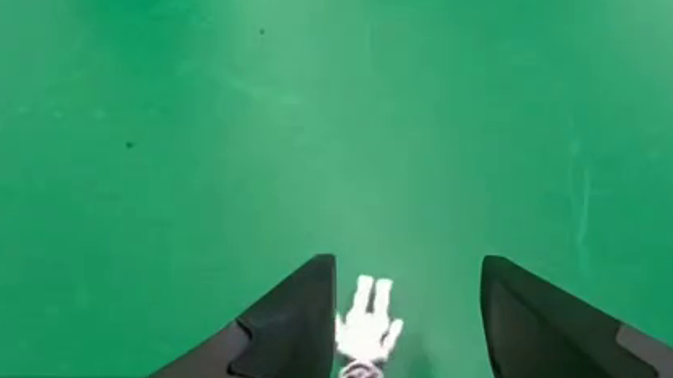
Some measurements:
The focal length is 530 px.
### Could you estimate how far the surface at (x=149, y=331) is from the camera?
The depth is 6.0 inches.

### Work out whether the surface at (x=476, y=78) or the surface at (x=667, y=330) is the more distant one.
It would be the surface at (x=476, y=78).

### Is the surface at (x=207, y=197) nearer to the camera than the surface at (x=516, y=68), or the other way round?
Pretty sure it's the surface at (x=207, y=197).

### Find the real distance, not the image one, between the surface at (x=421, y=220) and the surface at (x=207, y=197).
Around 2.8 inches.

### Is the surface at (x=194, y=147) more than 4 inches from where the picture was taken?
yes

